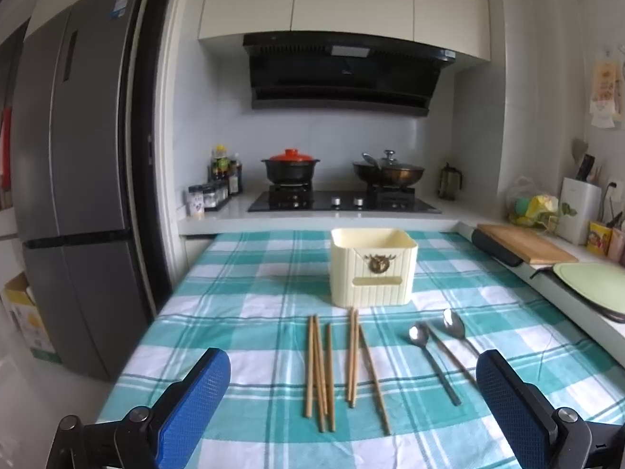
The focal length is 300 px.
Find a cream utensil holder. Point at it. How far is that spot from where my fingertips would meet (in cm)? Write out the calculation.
Where the fingertips would meet: pixel (351, 344), depth ≈ 13.1 cm
Cream utensil holder: pixel (371, 262), depth ≈ 54.1 cm
Forward = object depth − fingertip depth = 54.1 − 13.1 = 41.0 cm
Right of the fingertips ≈ 3.6 cm
Down from the fingertips ≈ -4.3 cm
Straight-line distance = √(forward² + right² + down²) = √(41.0² + 3.6² + (-4.3)²) = 41.4 cm
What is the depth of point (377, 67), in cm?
112.9
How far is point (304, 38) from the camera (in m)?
0.882
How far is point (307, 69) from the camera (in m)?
1.097
